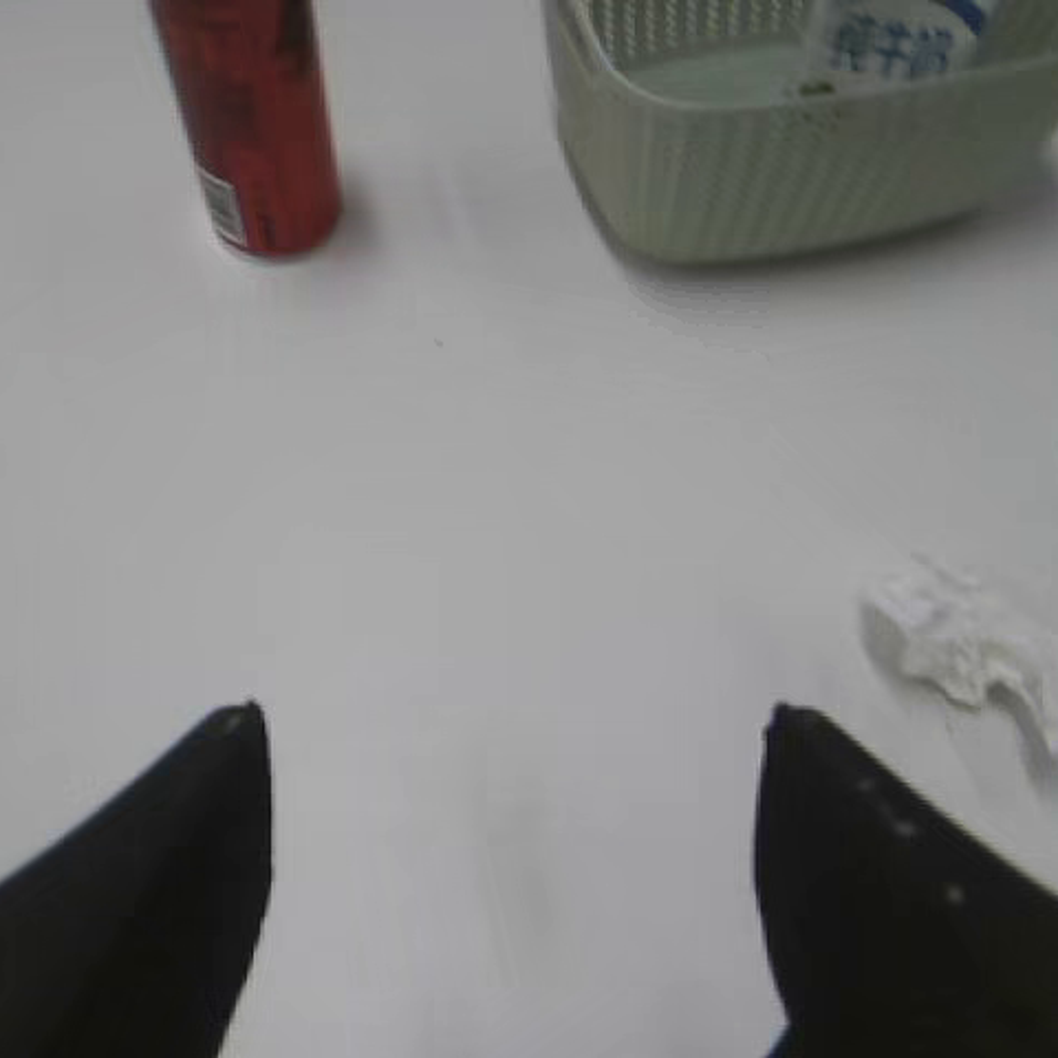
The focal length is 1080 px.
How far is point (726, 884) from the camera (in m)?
0.33
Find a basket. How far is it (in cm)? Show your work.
Location: (818, 166)
Edges: (560, 131), (1052, 131)
Size in pixels = 1052 - 560 = 492 px
Real size ≈ 18.6 cm
Distance = focal length × real size / size in pixels = 1080 × 18.6 / 492 = 40.8 cm
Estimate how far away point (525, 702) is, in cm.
36.1
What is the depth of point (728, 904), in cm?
32.6
